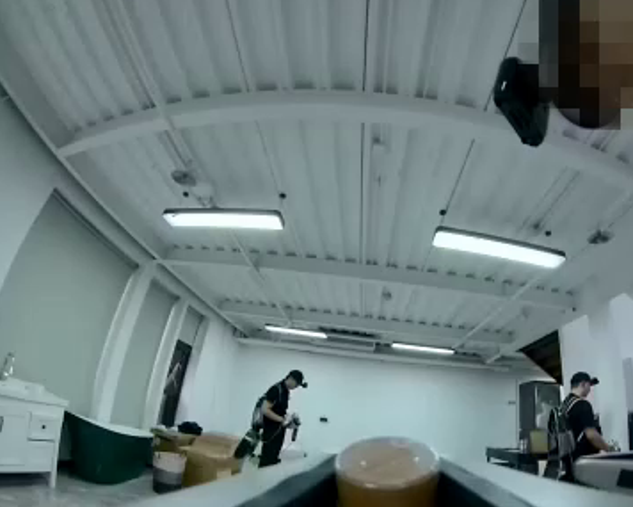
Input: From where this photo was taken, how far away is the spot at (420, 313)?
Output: 3.83 m.
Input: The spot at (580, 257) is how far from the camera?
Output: 1.96 m.
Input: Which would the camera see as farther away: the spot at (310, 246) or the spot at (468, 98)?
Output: The spot at (310, 246).
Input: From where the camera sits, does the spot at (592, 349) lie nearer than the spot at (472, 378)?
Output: Yep.
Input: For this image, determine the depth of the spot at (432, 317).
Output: 3.83 m.
